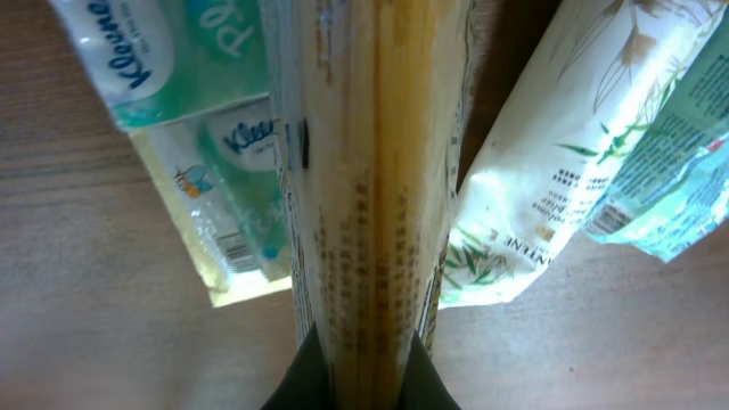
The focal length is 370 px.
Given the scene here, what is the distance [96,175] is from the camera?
19.8cm

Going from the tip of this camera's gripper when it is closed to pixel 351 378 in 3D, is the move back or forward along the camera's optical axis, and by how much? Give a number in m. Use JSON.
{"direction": "back", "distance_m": 0.030}

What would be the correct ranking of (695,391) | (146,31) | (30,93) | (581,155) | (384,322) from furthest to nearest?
1. (695,391)
2. (30,93)
3. (581,155)
4. (146,31)
5. (384,322)

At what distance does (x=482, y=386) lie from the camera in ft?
1.03

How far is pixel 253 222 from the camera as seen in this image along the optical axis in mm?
182

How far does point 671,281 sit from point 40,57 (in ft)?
1.26

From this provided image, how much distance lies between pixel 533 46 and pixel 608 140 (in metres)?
0.06

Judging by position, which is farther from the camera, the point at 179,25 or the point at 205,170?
the point at 205,170

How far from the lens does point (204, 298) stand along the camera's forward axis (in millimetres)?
250

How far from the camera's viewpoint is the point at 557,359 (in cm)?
29.4

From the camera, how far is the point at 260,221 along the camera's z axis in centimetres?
18.3

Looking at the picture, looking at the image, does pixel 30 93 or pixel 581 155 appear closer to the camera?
pixel 581 155

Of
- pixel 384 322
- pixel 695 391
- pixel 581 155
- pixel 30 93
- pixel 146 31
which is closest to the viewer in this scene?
pixel 384 322

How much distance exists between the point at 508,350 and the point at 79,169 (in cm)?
31.0

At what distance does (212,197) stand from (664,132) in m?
0.20

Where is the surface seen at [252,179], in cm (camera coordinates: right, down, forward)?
(-5.0, -1.1, 16.9)

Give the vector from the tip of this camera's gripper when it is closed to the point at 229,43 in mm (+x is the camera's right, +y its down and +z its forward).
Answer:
(-46, -90, 33)

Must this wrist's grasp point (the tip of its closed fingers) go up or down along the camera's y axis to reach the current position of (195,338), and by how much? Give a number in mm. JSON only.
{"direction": "down", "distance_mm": 66}

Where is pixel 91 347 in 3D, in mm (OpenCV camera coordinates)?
(-205, 110, 278)

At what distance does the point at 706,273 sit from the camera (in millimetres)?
245

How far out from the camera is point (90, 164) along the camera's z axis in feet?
0.64

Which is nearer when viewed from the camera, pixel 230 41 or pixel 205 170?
pixel 230 41

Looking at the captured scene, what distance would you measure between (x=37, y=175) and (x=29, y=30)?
0.08 metres

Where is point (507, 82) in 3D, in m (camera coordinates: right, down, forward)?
(0.069, -0.057, 0.174)

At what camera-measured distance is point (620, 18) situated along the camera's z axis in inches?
4.84

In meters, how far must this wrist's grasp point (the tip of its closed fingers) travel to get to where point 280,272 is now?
0.12

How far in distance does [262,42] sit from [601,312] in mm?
283
